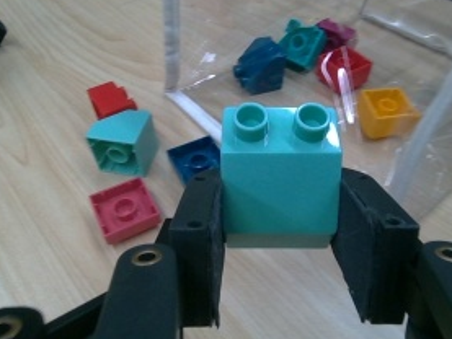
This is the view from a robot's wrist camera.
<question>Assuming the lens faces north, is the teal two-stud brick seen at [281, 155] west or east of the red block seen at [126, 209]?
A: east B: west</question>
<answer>A</answer>
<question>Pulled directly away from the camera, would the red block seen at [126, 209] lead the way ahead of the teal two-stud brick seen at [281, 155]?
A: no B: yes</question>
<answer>B</answer>
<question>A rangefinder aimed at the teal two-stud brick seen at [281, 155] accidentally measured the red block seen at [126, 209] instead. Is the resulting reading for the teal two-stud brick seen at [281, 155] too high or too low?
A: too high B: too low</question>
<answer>A</answer>
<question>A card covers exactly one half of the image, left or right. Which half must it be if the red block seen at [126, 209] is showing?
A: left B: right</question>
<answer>B</answer>
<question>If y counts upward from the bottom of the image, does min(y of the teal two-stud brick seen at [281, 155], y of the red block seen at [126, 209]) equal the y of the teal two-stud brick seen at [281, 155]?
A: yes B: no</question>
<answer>B</answer>
